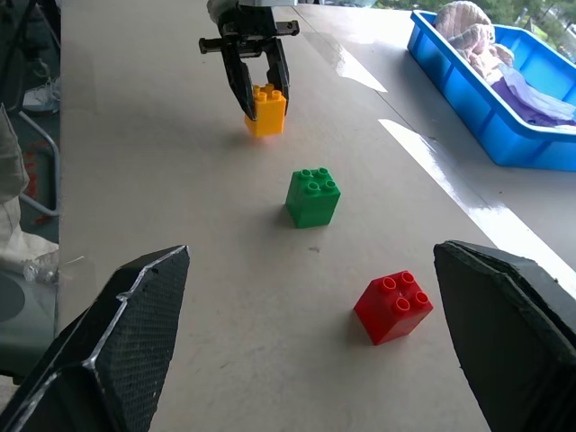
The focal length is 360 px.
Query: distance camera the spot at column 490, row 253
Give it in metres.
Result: roughly 0.082 metres
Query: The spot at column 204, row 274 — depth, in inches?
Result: roughly 9.5 inches
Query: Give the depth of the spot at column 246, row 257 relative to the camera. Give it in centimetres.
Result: roughly 26.0 centimetres
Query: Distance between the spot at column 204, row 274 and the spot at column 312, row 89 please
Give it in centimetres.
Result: roughly 32.0 centimetres
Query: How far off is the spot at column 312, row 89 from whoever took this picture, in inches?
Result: roughly 18.4 inches
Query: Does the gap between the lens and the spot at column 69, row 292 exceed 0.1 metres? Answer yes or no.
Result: yes
